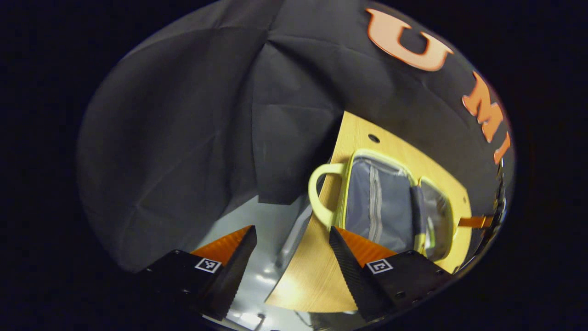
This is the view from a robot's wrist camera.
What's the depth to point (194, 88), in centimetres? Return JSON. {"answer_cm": 26.7}
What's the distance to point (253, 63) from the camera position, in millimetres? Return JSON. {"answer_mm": 414}
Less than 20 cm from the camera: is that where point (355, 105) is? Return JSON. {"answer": false}
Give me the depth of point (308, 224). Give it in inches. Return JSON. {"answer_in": 10.1}
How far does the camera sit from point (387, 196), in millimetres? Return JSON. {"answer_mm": 300}
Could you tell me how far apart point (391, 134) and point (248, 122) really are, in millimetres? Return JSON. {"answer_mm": 709}
